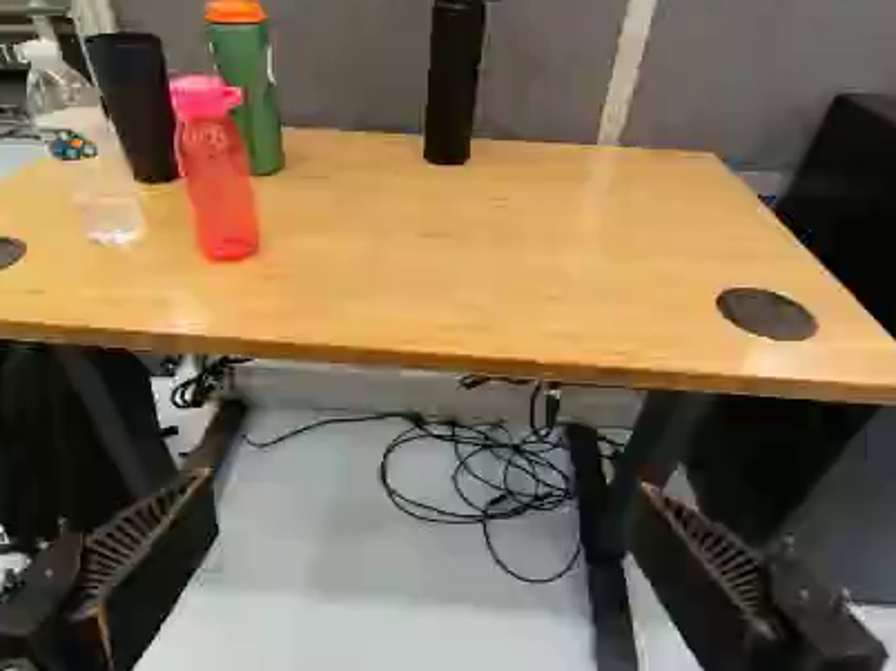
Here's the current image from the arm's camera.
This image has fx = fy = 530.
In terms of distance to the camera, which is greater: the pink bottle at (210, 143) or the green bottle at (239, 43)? the green bottle
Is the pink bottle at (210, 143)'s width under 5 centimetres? nope
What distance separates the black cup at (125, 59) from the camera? around 63.5 centimetres
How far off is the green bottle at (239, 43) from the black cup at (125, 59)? around 13.6 centimetres
